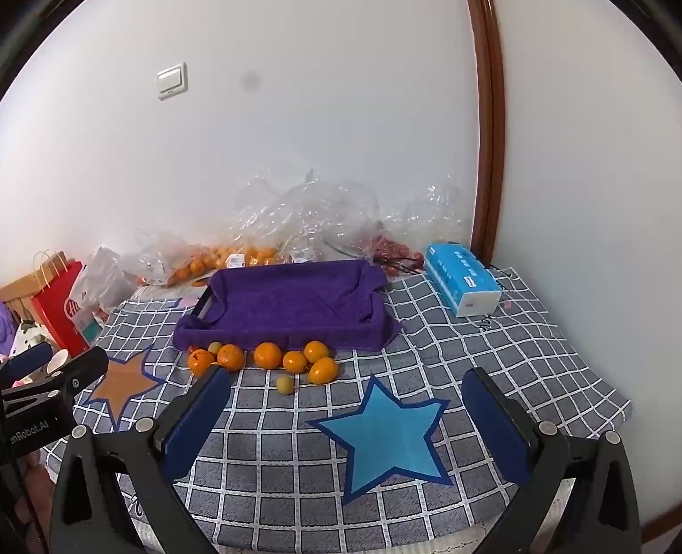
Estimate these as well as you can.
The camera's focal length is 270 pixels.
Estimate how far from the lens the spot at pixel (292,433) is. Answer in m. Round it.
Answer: 0.27m
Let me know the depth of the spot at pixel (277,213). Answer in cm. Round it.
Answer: 61cm
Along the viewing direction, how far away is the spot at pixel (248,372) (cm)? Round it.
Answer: 36cm
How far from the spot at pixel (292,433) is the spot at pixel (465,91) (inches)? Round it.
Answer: 31in
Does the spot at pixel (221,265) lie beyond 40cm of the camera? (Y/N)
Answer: Y
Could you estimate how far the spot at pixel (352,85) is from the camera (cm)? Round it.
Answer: 52cm
